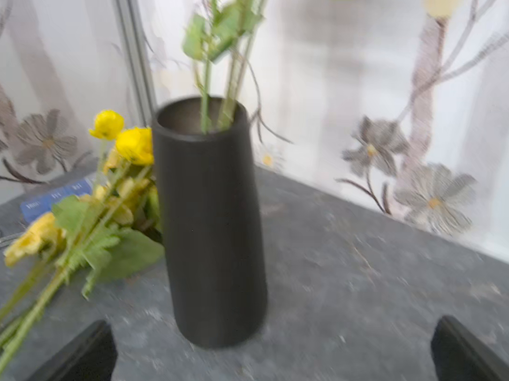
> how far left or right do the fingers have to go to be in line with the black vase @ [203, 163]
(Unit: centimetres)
4.4 centimetres left
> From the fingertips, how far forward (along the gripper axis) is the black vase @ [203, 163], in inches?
4.9 inches
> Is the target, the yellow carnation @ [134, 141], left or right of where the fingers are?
left
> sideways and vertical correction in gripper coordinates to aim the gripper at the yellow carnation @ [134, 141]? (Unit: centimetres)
17.9 centimetres left, 7.9 centimetres down
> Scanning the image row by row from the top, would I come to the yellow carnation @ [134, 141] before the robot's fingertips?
yes
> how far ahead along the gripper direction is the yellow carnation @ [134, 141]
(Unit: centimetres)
32.2 centimetres
